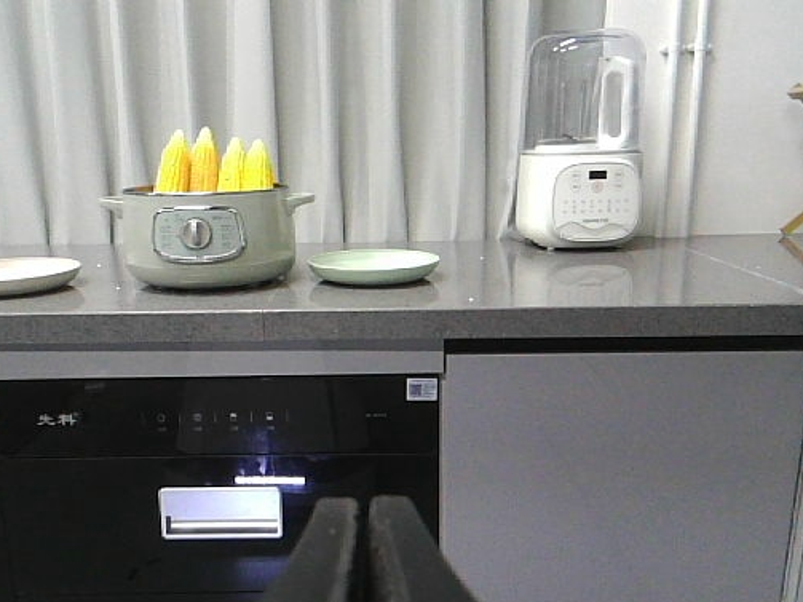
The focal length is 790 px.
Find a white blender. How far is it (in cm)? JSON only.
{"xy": [581, 144], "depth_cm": 137.8}
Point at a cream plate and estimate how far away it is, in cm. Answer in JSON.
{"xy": [7, 277], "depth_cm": 116.7}
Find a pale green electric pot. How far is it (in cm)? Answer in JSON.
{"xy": [198, 240], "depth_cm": 103.1}
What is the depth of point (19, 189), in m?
1.572
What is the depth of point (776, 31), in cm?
143.0
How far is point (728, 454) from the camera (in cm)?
103.3
